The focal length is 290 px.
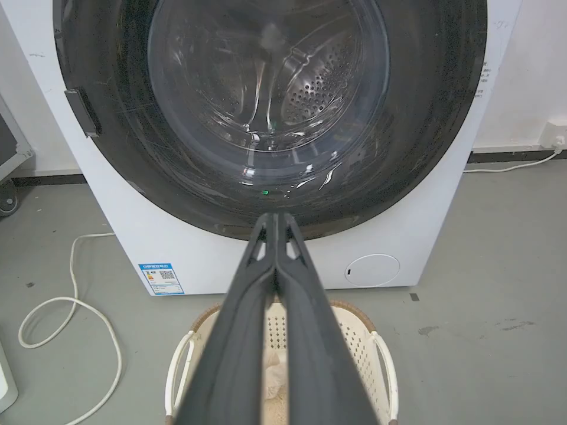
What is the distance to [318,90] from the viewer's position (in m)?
0.41

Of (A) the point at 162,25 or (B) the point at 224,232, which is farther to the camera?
(B) the point at 224,232

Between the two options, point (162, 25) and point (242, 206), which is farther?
point (242, 206)

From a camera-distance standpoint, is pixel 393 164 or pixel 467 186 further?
pixel 467 186

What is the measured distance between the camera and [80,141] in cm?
40.5

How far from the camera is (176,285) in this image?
0.63 meters

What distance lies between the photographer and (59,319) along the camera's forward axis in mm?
662

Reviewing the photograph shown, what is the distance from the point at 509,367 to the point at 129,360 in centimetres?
74.0

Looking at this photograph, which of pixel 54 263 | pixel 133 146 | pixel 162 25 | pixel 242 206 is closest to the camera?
pixel 162 25

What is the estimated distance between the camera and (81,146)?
1.351 ft

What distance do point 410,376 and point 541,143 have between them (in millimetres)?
993

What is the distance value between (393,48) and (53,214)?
1162mm

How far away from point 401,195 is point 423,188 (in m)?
0.08

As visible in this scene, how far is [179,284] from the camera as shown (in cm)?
63.1

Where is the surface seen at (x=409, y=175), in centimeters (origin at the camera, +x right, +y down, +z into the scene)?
(17.6, -5.2, 40.3)

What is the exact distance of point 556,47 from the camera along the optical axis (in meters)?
0.80

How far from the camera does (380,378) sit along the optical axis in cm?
40.2

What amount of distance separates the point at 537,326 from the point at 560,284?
152 mm

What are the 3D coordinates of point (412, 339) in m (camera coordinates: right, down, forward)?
(0.261, 0.260, 0.585)

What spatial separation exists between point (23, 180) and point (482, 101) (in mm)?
1505

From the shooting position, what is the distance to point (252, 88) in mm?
409

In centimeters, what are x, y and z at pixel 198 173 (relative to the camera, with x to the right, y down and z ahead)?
(-13.1, -5.9, 43.6)

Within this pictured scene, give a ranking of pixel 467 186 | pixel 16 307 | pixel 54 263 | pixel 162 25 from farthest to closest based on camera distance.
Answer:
pixel 467 186 > pixel 54 263 > pixel 16 307 > pixel 162 25
